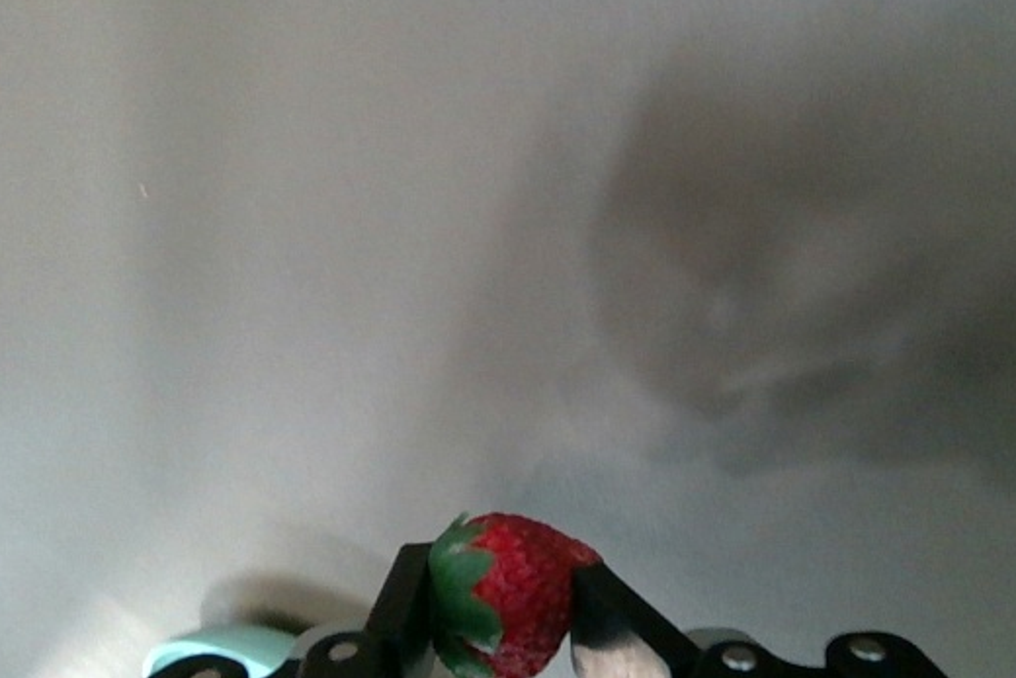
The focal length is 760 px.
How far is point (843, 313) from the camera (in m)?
0.143
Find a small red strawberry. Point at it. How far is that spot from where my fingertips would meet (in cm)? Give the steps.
Where the fingertips would meet: pixel (512, 583), depth ≈ 16.4 cm
Small red strawberry: pixel (503, 567), depth ≈ 13.2 cm
Ahead = object depth - fingertip depth = 13.2 - 16.4 = -3.2 cm
Right of the fingertips ≈ 0.1 cm
Down from the fingertips ≈ -1.4 cm
Straight-line distance = √(ahead² + right² + down²) = √((-3.2)² + 0.1² + (-1.4)²) = 3.5 cm
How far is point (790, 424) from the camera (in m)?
0.159
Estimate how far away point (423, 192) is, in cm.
17.2
